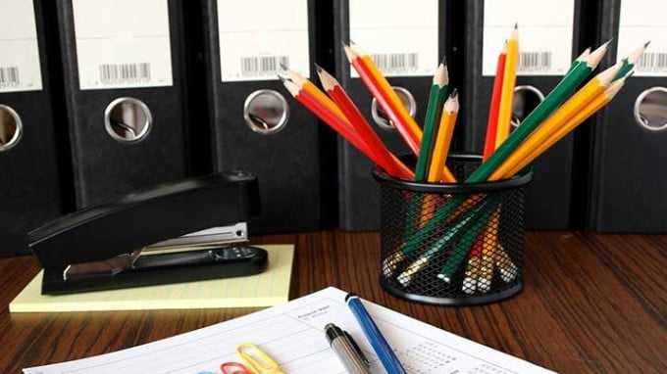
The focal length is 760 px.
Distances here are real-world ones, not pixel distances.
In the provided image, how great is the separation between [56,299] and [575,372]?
36 cm

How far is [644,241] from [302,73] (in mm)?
340

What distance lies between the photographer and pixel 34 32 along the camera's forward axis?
63cm

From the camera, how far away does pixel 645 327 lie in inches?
20.1

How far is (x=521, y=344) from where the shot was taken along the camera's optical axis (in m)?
0.48

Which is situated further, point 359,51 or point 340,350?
point 359,51

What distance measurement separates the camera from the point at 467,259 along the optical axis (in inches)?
21.4

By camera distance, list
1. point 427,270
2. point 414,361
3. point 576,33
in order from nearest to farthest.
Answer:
point 414,361
point 427,270
point 576,33

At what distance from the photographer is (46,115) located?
2.14 ft

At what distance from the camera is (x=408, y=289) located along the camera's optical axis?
0.55 metres

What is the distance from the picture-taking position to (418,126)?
1.99 ft

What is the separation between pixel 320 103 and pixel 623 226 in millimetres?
317

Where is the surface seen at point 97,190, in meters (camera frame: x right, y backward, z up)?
(-0.20, -0.66, 0.00)

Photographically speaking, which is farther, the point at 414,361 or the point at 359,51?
the point at 359,51

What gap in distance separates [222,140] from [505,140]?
10.4 inches

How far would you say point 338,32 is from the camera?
2.16 ft

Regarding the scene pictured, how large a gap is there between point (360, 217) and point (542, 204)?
17cm

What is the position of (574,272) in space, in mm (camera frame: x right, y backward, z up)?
(195, -612, -69)

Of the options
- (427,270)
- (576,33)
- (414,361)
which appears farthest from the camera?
(576,33)

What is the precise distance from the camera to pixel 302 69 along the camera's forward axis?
662mm

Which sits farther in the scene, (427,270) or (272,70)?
(272,70)

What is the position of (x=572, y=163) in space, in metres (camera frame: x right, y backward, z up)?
(0.22, -0.70, 0.02)

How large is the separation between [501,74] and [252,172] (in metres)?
0.24
